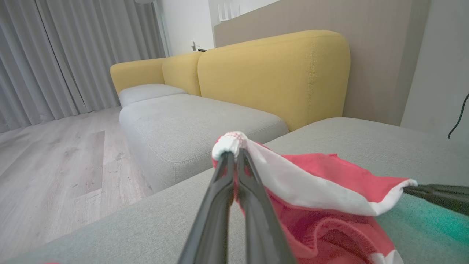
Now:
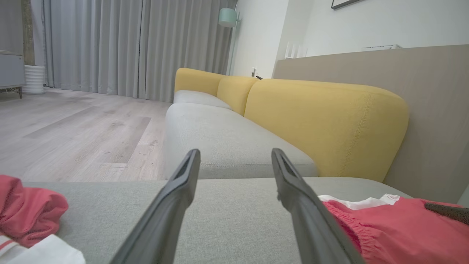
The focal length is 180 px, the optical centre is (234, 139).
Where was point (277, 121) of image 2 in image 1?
[235, 90]
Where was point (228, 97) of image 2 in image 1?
[177, 81]
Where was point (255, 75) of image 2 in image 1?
[197, 49]
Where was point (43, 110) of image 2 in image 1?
out of view
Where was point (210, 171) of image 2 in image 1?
[192, 166]
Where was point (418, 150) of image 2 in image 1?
[363, 77]
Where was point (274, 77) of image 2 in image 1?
[217, 45]
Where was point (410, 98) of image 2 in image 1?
[346, 31]
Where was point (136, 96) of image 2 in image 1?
[77, 113]
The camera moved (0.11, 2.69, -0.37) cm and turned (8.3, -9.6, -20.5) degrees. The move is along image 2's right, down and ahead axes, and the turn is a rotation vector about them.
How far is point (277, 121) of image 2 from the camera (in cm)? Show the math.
Same point in image 1: (235, 90)
Lens distortion: small
With the camera's turn undone = (235, 90) rotated by (-8.3, 9.6, 20.5) degrees = (277, 125)
Shift in y = 125 - 121 = 4 px, too small to triangulate
Estimated depth ≈ 115.2 cm
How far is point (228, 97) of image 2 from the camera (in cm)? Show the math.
Same point in image 1: (177, 81)
Lens distortion: small
With the camera's turn undone = (177, 81) rotated by (-8.3, 9.6, 20.5) degrees = (227, 100)
Shift in y = 100 - 97 = 3 px, too small to triangulate
Estimated depth ≈ 216.4 cm
